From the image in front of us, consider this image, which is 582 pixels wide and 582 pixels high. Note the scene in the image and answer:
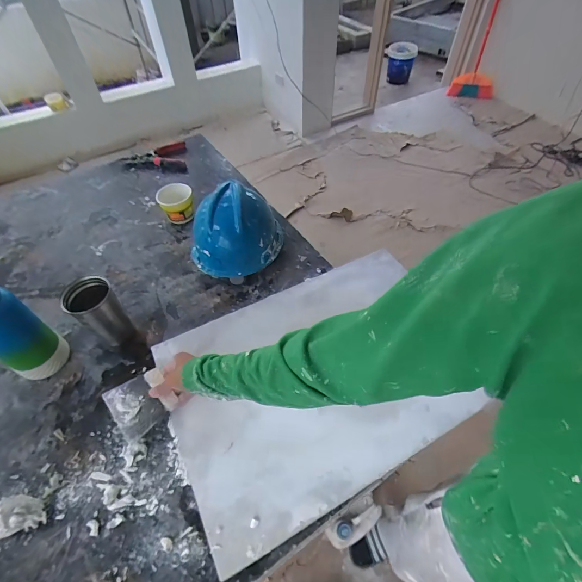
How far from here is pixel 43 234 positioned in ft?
3.023

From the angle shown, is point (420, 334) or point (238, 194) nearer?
point (420, 334)

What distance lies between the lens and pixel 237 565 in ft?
1.539

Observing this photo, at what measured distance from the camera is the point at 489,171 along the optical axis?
7.571 ft

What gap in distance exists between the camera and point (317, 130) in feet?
8.665

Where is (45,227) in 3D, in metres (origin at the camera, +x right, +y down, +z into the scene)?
(-0.691, -0.180, 0.934)

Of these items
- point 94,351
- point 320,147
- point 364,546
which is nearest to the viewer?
point 94,351

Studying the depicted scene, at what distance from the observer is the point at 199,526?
504 millimetres

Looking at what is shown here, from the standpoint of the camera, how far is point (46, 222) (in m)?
0.946

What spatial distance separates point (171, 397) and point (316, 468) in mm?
279

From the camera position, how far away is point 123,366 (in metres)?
0.663

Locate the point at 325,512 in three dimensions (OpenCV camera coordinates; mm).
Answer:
(53, 339, 506)

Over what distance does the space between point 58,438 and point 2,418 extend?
0.121m

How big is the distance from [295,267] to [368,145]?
211.7 centimetres

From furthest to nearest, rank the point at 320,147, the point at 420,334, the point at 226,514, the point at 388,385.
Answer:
the point at 320,147 > the point at 226,514 > the point at 388,385 > the point at 420,334

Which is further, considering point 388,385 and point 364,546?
point 364,546

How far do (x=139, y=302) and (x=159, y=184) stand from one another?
451mm

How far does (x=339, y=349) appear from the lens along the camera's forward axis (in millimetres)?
372

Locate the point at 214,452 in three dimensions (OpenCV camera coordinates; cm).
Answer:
(-12.9, 27.2, 55.8)

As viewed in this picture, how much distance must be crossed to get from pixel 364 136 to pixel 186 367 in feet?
8.625

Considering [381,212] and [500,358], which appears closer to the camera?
[500,358]

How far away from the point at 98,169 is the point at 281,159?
154.2cm

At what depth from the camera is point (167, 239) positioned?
885mm
